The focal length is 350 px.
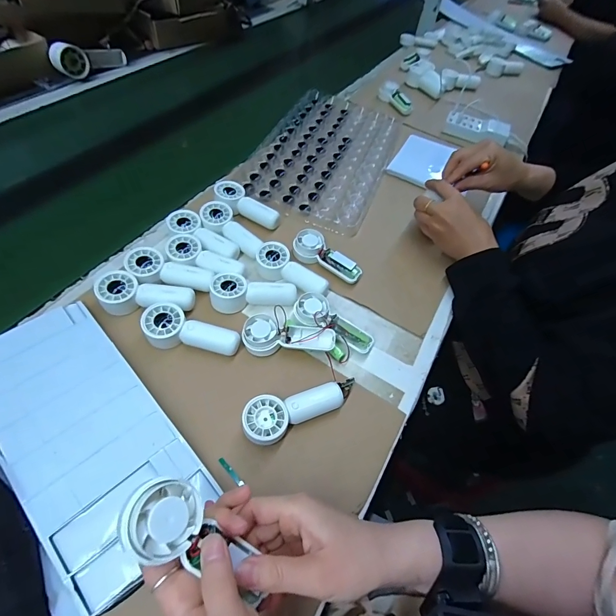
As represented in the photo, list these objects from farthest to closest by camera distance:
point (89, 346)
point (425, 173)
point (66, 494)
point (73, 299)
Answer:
point (425, 173) > point (73, 299) > point (89, 346) > point (66, 494)

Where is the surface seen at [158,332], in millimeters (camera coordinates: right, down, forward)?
(-168, 28, 397)

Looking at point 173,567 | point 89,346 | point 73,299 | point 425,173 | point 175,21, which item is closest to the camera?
point 173,567

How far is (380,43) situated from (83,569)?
1.740 meters

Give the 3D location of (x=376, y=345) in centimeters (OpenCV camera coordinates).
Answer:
(9.0, 4.9, 46.2)

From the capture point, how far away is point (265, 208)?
540 millimetres

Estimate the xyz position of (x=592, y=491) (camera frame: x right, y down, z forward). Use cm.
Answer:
(82.1, 53.0, 101.7)

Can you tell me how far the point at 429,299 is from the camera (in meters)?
0.533

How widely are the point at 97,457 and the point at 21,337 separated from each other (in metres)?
0.177

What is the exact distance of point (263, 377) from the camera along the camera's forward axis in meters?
0.417

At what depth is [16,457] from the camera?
1.043ft

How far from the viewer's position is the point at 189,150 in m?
0.692

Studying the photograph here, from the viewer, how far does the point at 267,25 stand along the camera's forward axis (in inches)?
43.57

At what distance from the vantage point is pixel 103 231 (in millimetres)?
645

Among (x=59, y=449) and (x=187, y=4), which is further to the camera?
(x=187, y=4)

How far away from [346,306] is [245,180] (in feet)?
0.946

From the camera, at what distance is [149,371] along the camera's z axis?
384 mm

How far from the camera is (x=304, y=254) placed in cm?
51.1

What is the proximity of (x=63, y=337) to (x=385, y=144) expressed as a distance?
65.0 cm

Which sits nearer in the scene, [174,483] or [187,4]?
[174,483]

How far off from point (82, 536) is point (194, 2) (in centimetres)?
114.3

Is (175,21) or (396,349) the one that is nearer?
(396,349)

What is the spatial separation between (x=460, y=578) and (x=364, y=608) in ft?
0.685
